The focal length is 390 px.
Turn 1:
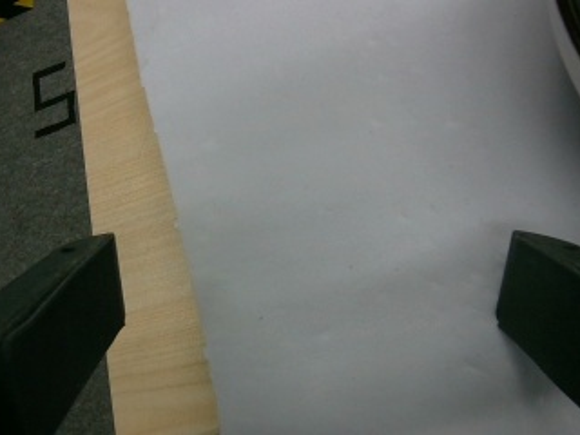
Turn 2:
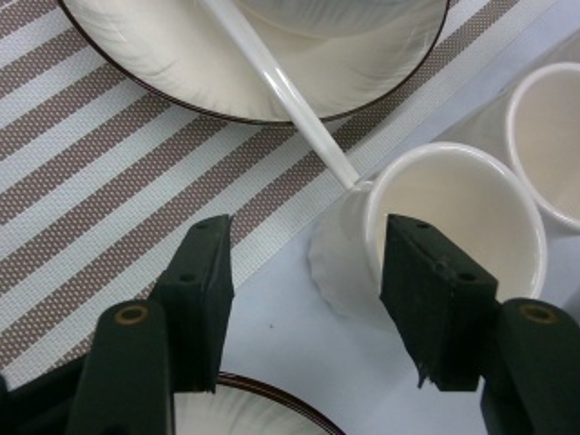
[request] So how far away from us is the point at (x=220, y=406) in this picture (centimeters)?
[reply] 13.7
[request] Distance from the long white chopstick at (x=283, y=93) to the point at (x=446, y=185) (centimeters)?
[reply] 7.1
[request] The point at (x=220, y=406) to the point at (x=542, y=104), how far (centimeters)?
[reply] 17.1
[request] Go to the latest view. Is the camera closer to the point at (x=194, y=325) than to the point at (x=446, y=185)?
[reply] yes
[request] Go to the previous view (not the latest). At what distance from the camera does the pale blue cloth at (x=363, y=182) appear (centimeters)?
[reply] 11.0
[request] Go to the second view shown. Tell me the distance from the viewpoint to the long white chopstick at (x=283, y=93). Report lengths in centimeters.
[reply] 15.3
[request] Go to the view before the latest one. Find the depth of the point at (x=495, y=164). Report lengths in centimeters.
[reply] 10.5
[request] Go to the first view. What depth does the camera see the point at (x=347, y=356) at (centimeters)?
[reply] 9.9
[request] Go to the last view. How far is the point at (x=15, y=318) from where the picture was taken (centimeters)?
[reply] 15.0
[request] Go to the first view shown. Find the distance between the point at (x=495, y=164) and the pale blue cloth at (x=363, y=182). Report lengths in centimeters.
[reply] 3.4
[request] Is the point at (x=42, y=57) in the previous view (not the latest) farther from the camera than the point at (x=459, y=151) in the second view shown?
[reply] yes
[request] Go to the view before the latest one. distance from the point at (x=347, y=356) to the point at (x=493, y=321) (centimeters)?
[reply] 3.6
